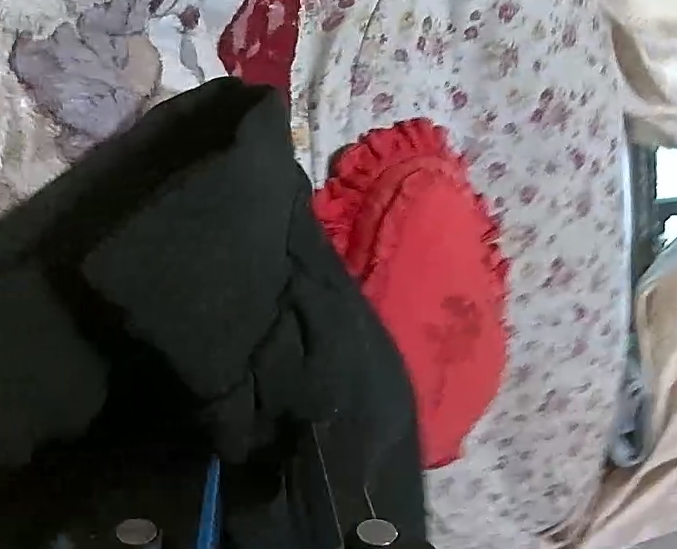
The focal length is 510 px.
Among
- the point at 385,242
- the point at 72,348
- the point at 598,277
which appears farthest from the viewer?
the point at 598,277

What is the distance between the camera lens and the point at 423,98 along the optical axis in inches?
24.16

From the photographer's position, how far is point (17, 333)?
0.10 m

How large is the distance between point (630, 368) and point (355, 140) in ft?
2.82

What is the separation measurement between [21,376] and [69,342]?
0.01 metres

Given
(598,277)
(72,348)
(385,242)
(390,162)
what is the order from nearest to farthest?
1. (72,348)
2. (385,242)
3. (390,162)
4. (598,277)

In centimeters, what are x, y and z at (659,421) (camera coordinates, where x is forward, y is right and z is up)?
(103.5, 79.6, -32.8)

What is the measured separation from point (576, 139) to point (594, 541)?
37.91 inches

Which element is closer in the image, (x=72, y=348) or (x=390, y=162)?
(x=72, y=348)

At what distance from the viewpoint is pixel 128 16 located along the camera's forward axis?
0.18m

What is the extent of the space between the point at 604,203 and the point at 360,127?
45.2 cm

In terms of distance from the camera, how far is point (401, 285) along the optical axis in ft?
1.61

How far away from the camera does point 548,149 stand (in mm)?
692

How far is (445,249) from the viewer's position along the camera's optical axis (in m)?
0.54

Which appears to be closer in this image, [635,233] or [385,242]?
[385,242]

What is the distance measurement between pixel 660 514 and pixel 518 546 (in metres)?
0.50

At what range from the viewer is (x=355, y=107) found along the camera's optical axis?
55.4 cm

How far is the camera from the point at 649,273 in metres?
1.02

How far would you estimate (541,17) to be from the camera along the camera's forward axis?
2.034 feet

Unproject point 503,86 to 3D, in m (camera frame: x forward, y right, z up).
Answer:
(0.654, 0.235, 0.259)

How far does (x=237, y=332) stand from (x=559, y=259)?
74.1 cm

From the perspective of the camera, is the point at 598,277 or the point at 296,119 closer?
the point at 296,119

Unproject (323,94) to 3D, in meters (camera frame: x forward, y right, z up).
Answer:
(0.511, -0.011, 0.187)
